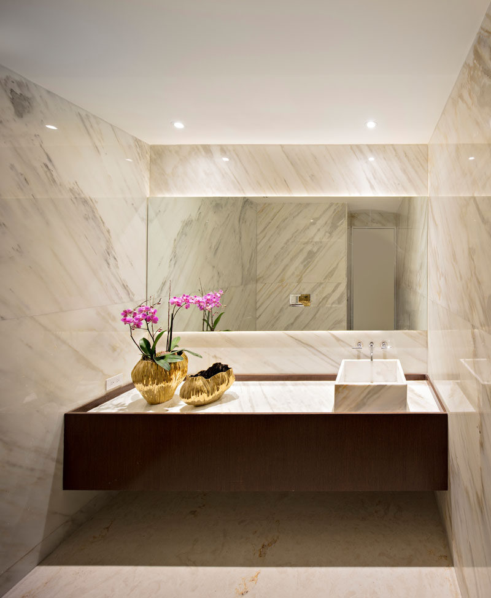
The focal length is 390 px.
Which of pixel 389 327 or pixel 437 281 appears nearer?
pixel 437 281

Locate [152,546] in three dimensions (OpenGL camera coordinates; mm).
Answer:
(-502, -1338, -2104)

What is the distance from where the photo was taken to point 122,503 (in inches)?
98.3

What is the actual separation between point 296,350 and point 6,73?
7.24 feet

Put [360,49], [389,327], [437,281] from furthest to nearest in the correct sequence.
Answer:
[389,327], [437,281], [360,49]

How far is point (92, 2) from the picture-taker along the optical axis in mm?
1350

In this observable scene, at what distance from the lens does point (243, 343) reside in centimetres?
277

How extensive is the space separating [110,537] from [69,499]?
0.32 metres

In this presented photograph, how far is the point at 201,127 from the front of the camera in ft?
8.01

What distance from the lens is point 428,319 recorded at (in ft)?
8.55

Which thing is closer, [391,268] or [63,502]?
[63,502]

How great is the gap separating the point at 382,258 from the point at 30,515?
8.31 ft

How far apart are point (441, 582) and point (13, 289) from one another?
2361mm

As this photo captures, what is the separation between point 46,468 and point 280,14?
220cm

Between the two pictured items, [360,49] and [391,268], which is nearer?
[360,49]

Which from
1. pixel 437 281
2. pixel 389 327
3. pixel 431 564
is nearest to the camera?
pixel 431 564

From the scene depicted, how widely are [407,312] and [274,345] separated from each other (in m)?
0.95

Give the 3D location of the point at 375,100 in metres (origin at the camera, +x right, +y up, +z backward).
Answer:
(0.68, 1.04, -2.04)

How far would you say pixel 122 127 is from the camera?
2.45m

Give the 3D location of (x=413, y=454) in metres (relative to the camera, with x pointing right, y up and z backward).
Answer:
(0.83, -0.77, -1.92)

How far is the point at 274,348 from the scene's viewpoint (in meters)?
2.75

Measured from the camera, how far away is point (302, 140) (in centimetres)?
264

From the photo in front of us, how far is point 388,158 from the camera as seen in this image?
2.71 metres
